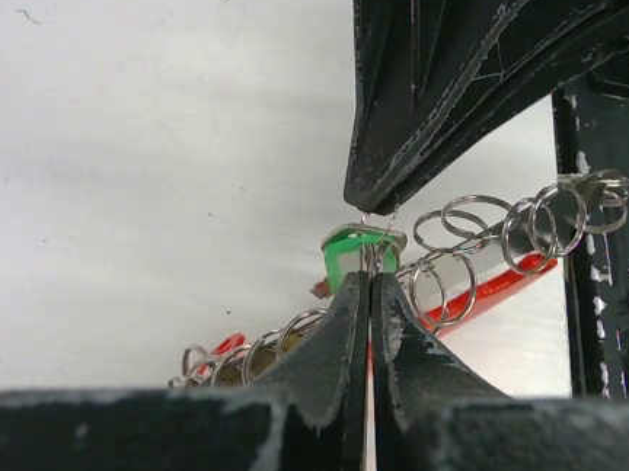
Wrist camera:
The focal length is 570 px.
Q: Compute the depth difference, the surface at (173, 339) minus the surface at (453, 10). Use millimetres. Don't use digits.
A: One hundred three millimetres
